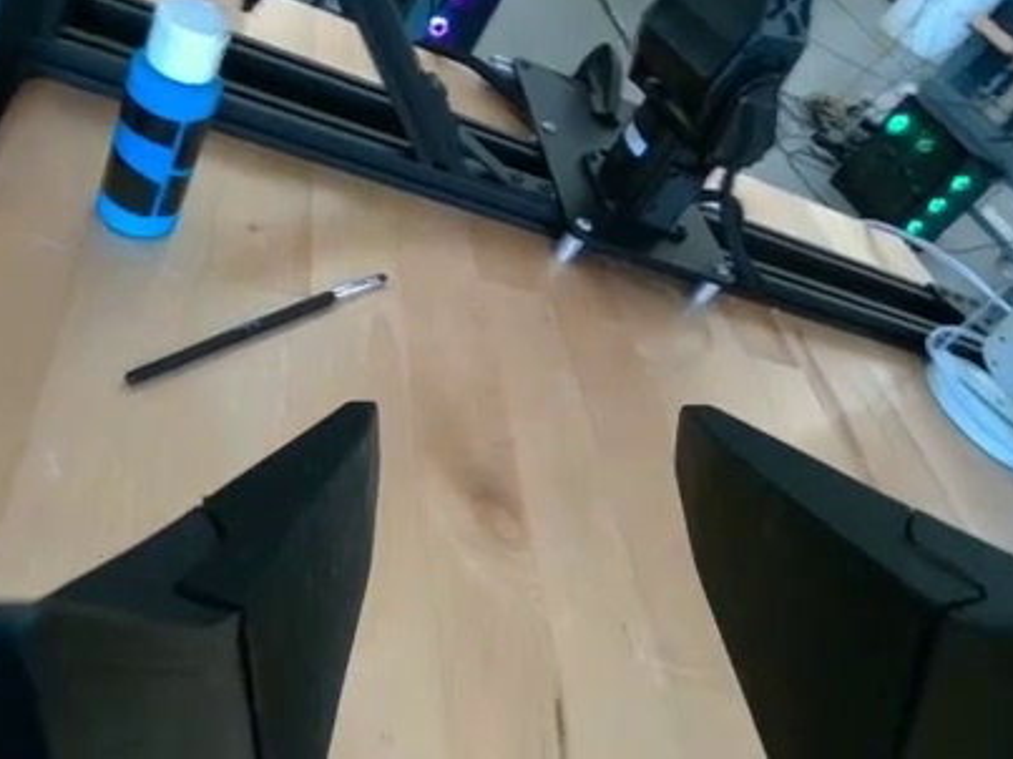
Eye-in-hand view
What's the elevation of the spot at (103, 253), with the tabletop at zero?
Roughly 0mm.
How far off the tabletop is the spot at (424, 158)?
Roughly 22mm.
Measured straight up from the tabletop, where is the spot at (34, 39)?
Roughly 17mm.
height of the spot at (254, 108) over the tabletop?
Roughly 15mm.
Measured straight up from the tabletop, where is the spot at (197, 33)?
Roughly 98mm.
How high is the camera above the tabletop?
Roughly 249mm.
